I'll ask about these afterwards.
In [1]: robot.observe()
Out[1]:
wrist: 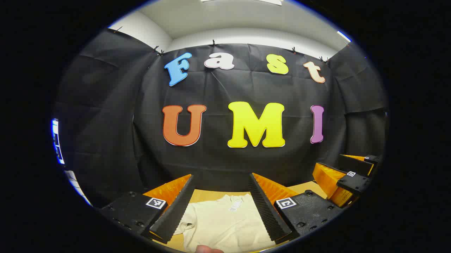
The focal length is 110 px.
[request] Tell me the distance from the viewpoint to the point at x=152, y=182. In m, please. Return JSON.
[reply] {"estimate_m": 0.511}
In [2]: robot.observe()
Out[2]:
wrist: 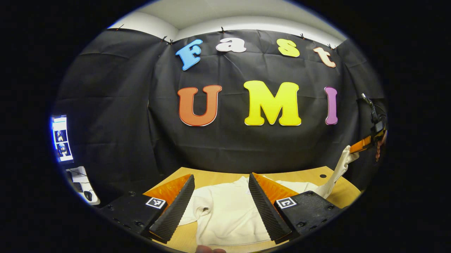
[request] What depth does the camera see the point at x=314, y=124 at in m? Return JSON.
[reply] {"estimate_m": 0.457}
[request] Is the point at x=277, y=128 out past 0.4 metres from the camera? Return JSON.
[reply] {"estimate": true}
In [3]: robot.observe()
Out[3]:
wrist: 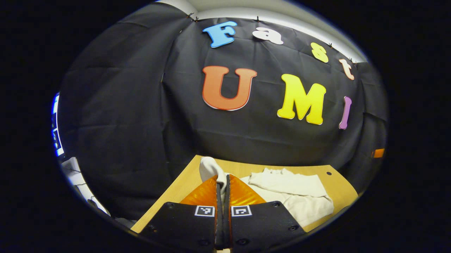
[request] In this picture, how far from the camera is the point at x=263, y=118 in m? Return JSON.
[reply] {"estimate_m": 0.606}
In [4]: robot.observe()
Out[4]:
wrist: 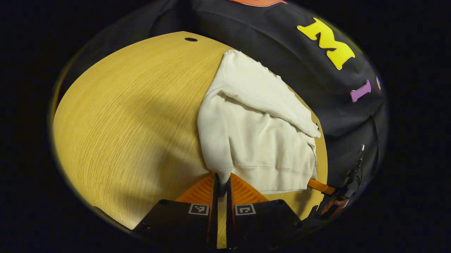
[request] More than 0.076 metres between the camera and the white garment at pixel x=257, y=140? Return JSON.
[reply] {"estimate": true}
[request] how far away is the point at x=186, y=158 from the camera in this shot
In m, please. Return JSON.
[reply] {"estimate_m": 0.134}
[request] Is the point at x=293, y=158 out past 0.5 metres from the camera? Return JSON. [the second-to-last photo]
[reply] {"estimate": true}
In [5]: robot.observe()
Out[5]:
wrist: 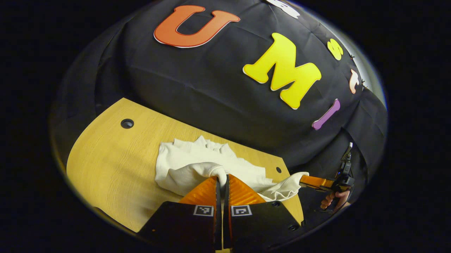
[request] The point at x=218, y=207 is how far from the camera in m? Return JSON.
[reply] {"estimate_m": 0.069}
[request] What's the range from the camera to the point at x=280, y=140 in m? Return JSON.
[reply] {"estimate_m": 0.645}
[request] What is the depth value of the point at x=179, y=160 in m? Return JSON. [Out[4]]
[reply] {"estimate_m": 0.128}
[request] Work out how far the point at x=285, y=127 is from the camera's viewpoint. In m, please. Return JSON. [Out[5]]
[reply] {"estimate_m": 0.570}
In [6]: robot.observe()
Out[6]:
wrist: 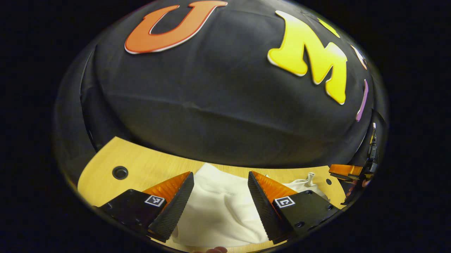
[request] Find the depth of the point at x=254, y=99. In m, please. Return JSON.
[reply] {"estimate_m": 0.253}
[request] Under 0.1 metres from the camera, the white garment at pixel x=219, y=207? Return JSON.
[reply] {"estimate": false}
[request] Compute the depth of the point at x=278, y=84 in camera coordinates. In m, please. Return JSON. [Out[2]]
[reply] {"estimate_m": 0.455}
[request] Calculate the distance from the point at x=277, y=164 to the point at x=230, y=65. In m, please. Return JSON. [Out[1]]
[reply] {"estimate_m": 0.621}
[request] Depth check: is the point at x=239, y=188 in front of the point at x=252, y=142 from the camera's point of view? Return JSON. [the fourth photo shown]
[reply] {"estimate": true}
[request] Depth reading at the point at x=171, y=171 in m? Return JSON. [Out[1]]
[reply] {"estimate_m": 0.520}
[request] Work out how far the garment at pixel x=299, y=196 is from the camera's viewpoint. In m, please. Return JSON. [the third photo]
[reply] {"estimate_m": 0.338}
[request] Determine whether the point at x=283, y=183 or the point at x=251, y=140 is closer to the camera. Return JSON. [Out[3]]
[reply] {"estimate": "point at x=283, y=183"}
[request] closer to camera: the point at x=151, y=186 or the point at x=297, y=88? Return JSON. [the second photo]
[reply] {"estimate": "point at x=297, y=88"}
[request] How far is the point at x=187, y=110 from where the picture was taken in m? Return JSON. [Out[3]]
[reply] {"estimate_m": 0.619}
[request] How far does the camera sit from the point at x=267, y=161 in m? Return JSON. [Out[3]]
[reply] {"estimate_m": 0.664}
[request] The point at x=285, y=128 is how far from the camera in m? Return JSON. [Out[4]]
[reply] {"estimate_m": 0.222}
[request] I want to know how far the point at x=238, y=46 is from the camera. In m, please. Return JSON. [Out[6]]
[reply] {"estimate_m": 0.185}
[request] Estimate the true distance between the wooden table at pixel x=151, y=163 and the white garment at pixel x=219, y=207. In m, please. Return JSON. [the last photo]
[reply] {"estimate_m": 0.227}
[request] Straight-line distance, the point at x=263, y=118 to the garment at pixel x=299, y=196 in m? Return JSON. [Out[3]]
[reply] {"estimate_m": 0.518}
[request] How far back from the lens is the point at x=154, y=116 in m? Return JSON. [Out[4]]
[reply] {"estimate_m": 0.132}
